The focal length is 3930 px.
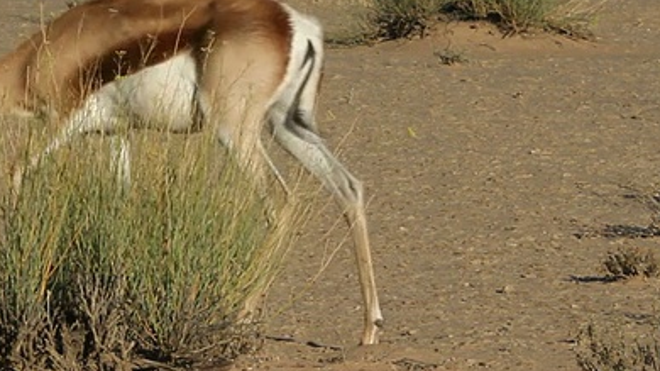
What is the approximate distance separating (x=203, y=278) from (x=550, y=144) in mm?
10900

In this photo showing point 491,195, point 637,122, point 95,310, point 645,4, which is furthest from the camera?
point 645,4

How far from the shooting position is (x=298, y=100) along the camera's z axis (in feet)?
52.7

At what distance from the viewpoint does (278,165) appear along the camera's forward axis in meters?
21.0

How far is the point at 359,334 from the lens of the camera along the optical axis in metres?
15.9

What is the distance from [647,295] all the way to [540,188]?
4616mm

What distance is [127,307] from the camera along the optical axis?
13.3 meters

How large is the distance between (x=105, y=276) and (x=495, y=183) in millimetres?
8927

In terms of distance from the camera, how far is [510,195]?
21.5 meters

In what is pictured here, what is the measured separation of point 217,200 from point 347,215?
94.9 inches

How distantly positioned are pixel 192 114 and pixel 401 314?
1.44 metres

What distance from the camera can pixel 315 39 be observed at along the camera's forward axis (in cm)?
1617

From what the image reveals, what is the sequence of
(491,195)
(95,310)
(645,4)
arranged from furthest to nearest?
(645,4)
(491,195)
(95,310)

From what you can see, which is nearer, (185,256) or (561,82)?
(185,256)

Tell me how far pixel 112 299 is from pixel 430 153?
10745 millimetres

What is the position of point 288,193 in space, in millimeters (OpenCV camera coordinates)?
(-143, 29, 13610)

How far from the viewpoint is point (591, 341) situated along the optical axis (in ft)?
45.5

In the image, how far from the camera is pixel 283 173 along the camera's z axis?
65.9ft

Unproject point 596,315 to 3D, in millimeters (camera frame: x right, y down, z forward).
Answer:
(1119, 547, 16532)

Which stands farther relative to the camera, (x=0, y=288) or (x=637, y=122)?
(x=637, y=122)

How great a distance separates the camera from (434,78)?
29.0 metres

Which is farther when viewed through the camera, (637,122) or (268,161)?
(637,122)

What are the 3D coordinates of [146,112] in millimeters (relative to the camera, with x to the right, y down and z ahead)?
(-735, -291, 15735)
